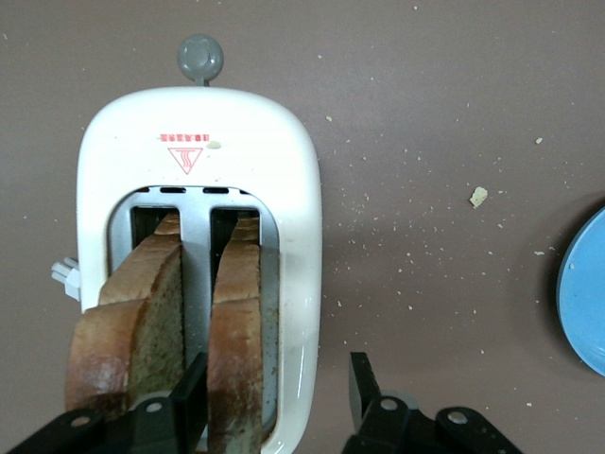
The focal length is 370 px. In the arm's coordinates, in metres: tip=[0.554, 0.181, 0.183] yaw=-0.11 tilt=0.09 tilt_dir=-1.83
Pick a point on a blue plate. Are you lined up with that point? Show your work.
Blue plate: pixel (580, 288)
Where the gripper would land: (286, 338)
Error right in the image ~ 0.275 m
Error up in the image ~ -0.033 m (measured parallel to the ground, though from here the point appears above the landing spot)
Image right, in the arm's axes = (cos(yaw), sin(yaw)) = (cos(-0.11), sin(-0.11)) = (0.994, -0.110)
Image up, in the arm's axes = (-sin(yaw), cos(yaw)) = (0.110, 0.994)
Move = error right * image right + error up * image up = 0.275 * (0.994, -0.110) + (-0.033) * (0.110, 0.994) = (0.270, -0.063) m
Goal = tip + move = (0.554, 0.181) + (0.270, -0.063) = (0.824, 0.118) m
Distance to move = sqrt(0.270**2 + (-0.063)**2) = 0.277 m
Lined up (within 0.02 m)? 0.277 >= 0.02, so no
